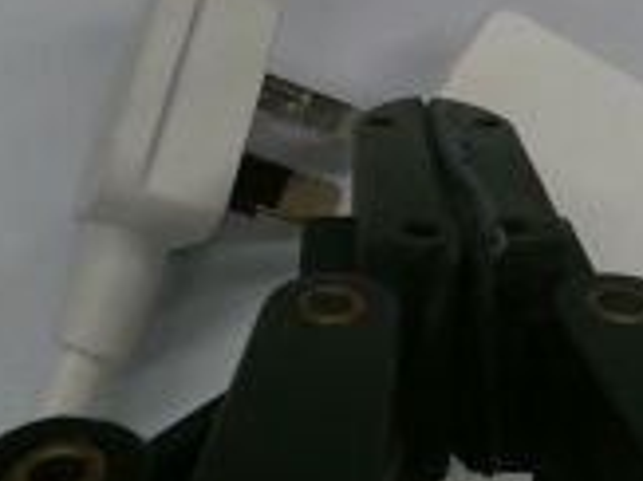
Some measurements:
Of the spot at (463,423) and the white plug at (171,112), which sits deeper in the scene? The white plug at (171,112).
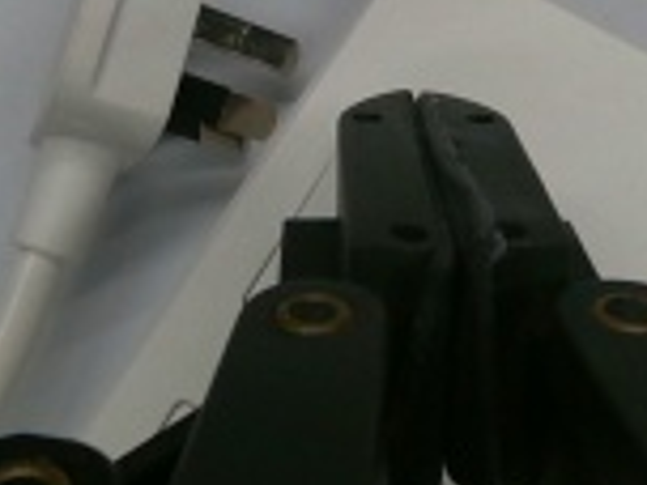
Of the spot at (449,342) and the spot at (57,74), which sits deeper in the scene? The spot at (57,74).
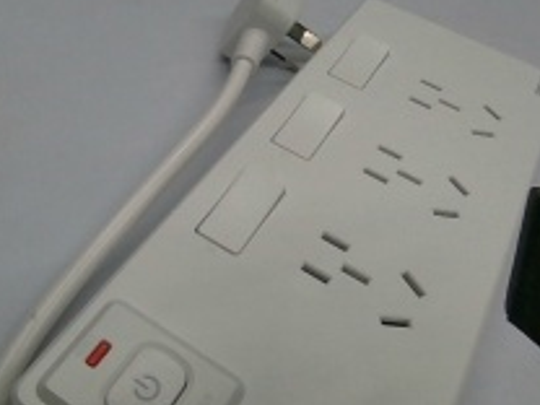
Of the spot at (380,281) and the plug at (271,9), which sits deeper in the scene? The plug at (271,9).
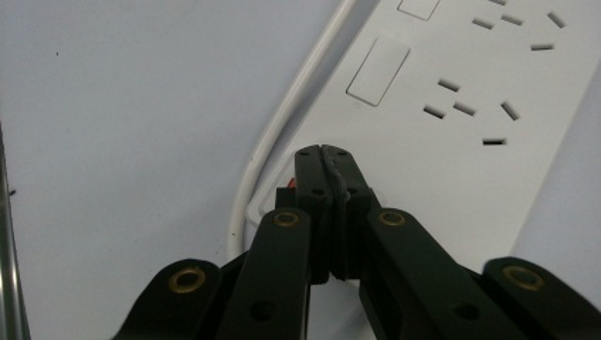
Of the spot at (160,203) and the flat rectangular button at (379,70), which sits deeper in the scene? The spot at (160,203).
